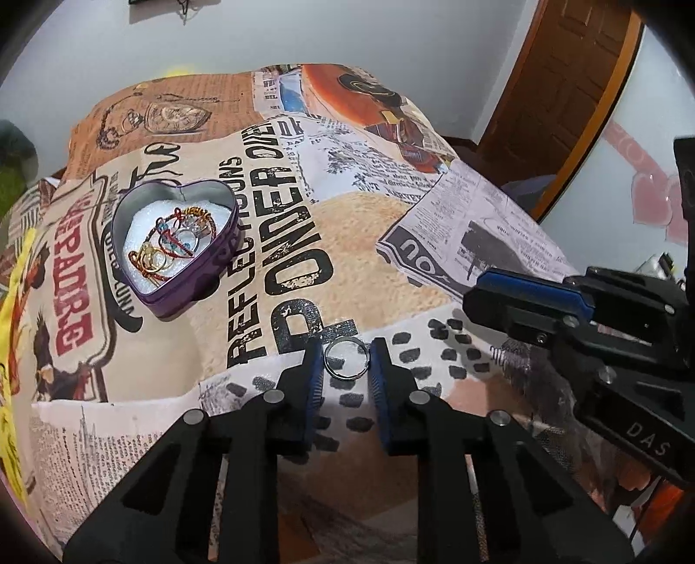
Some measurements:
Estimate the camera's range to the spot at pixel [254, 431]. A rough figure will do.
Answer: Roughly 6 cm
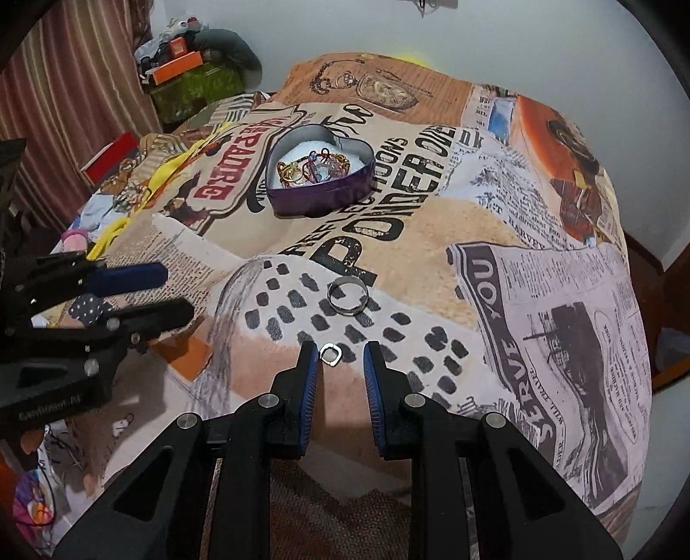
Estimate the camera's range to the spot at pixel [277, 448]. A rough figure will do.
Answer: Roughly 6 cm
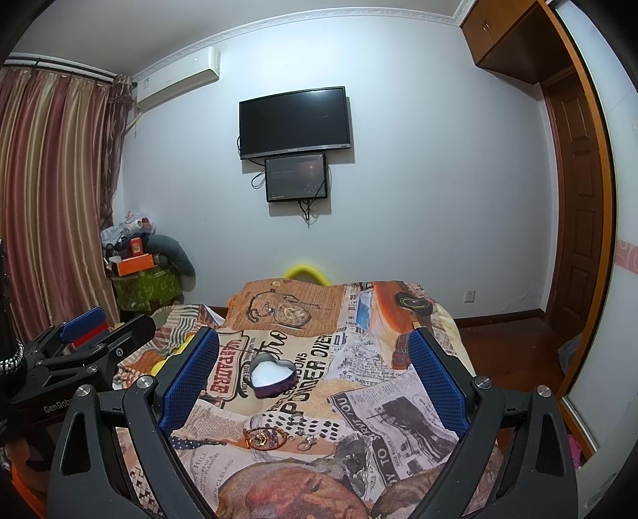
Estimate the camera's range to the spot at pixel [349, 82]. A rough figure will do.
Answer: Roughly 134 cm
